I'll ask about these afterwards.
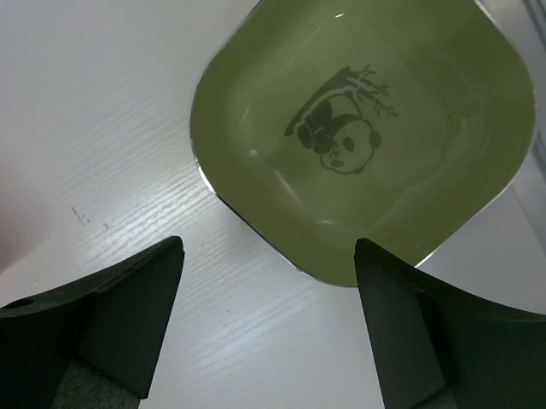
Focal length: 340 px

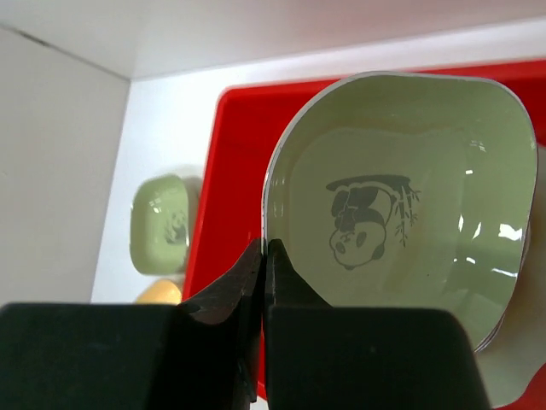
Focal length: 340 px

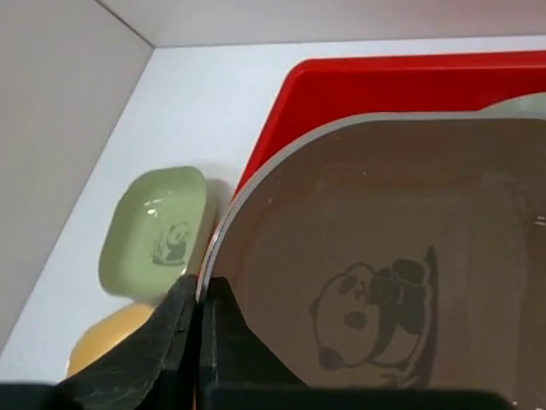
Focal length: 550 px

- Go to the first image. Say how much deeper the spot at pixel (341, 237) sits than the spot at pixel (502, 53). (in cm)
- roughly 4.3 cm
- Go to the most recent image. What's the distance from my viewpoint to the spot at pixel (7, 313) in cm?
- roughly 69.7 cm
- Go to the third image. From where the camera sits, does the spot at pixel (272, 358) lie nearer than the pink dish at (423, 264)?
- yes
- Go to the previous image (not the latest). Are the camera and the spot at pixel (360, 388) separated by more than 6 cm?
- no
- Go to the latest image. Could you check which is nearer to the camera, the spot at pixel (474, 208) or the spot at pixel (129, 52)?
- the spot at pixel (474, 208)
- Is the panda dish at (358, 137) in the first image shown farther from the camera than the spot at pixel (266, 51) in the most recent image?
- no
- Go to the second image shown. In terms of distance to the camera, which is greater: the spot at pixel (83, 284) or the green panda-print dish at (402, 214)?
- the spot at pixel (83, 284)
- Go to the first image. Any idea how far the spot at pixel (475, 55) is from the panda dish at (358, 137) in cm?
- roughly 6.9 cm
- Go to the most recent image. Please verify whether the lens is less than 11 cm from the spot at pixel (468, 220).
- no
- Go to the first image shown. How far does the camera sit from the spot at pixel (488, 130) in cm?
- roughly 17.2 cm
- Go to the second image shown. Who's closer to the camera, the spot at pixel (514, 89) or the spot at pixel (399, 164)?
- the spot at pixel (399, 164)
